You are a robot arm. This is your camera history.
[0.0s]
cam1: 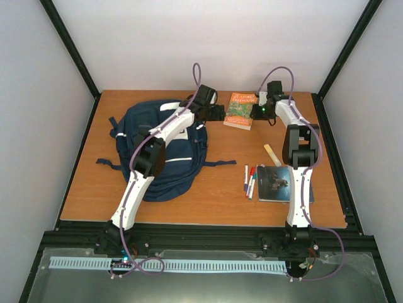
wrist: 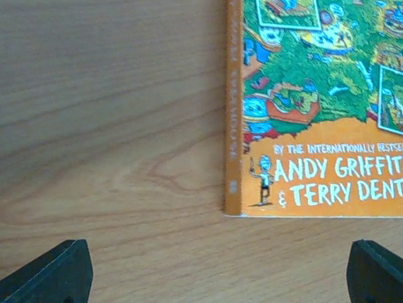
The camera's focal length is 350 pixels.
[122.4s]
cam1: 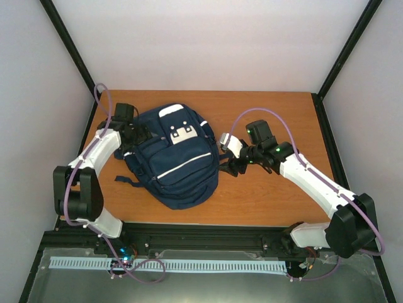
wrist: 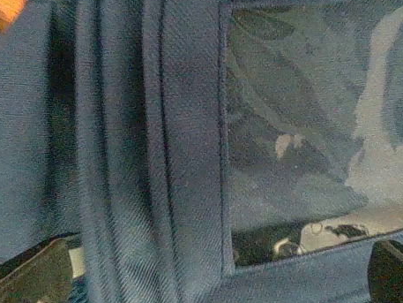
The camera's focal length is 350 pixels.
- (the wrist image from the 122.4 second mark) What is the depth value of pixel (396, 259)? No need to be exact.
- 8 centimeters
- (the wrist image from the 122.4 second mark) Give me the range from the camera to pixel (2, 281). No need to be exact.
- 7 centimeters
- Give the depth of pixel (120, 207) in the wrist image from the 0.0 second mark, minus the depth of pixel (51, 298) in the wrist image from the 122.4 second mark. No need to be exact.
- 7 centimeters
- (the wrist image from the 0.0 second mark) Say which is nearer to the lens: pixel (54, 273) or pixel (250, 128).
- Pixel (54, 273)
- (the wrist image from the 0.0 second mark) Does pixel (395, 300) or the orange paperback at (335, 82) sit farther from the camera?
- The orange paperback at (335, 82)
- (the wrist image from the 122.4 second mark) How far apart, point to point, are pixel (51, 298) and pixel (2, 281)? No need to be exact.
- 2 centimeters
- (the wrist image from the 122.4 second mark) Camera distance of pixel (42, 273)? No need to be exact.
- 8 centimeters
